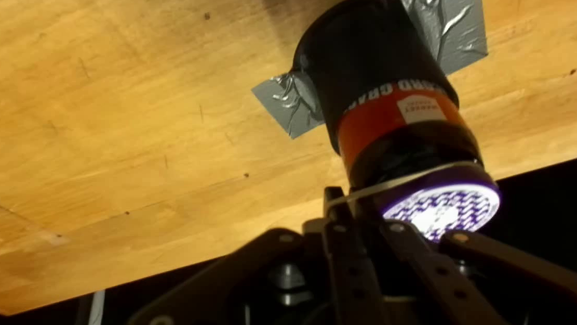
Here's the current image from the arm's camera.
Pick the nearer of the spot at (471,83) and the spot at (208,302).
The spot at (208,302).
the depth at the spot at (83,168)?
33.6 centimeters.
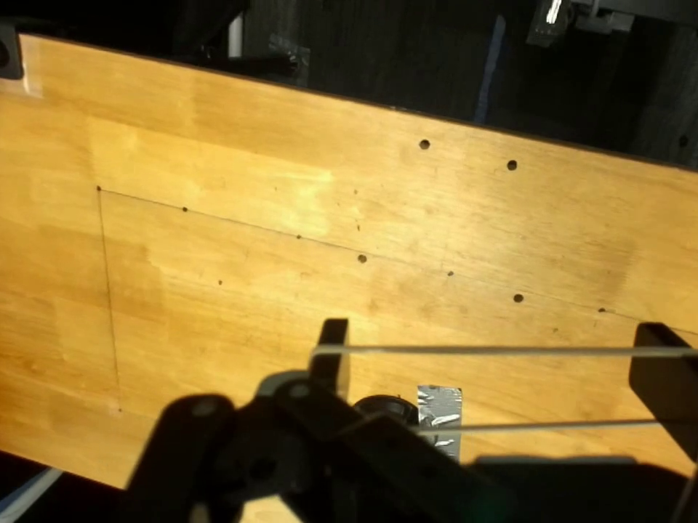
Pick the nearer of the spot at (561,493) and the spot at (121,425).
The spot at (561,493).
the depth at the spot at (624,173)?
43.7 centimeters.
